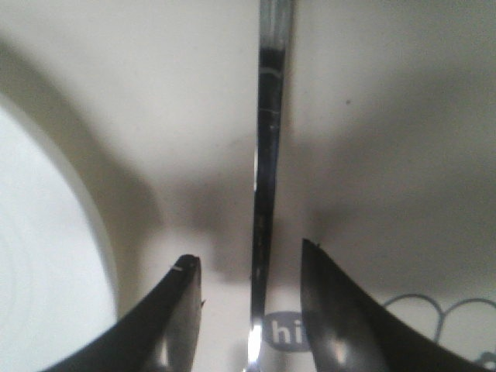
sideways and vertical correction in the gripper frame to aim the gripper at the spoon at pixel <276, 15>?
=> 6 mm to the right / 76 mm up
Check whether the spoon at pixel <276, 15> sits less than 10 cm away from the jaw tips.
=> Yep
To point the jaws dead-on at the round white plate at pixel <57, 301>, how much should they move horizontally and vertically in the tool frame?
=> 75 mm to the left / 25 mm down
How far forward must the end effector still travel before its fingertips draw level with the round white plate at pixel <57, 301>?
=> 22 mm
